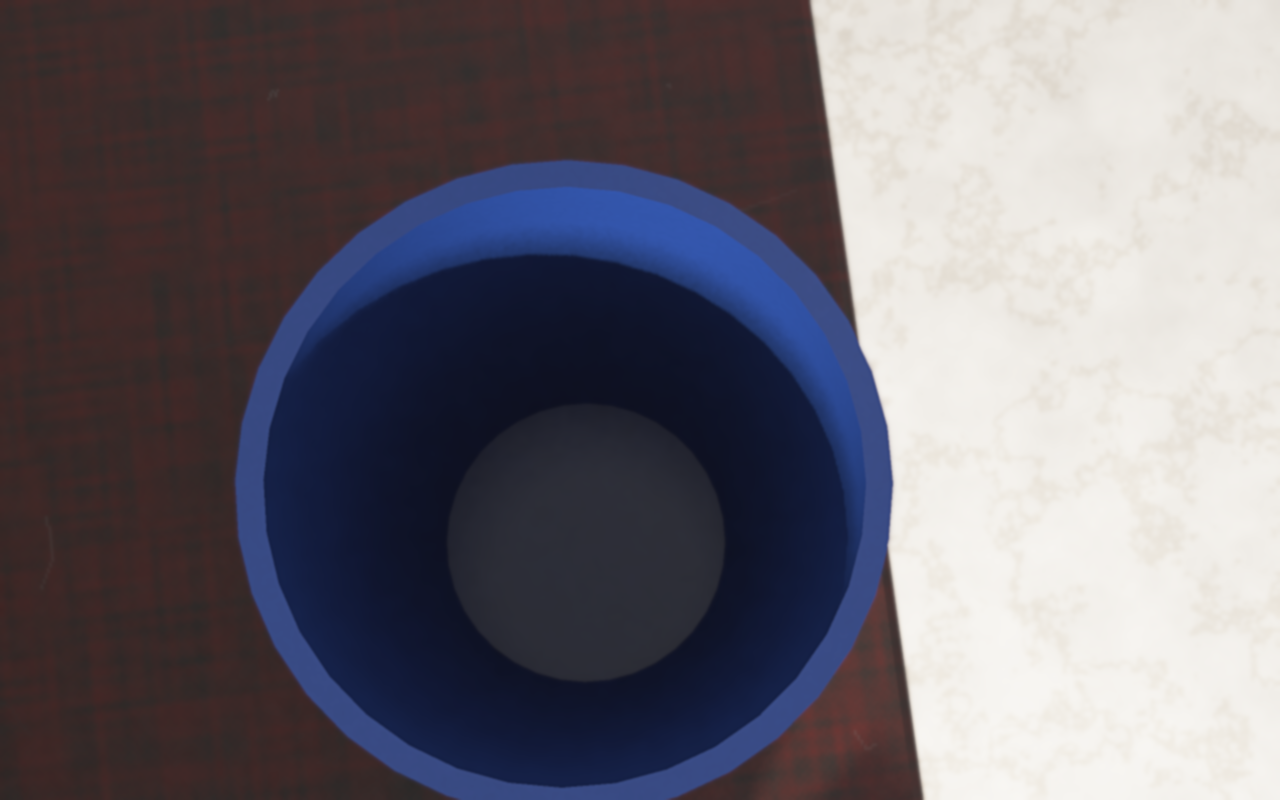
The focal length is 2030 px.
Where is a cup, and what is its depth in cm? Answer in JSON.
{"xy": [564, 486], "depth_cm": 32.2}
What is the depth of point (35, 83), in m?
0.34
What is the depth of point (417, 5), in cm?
33.7
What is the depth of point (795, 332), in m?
0.23
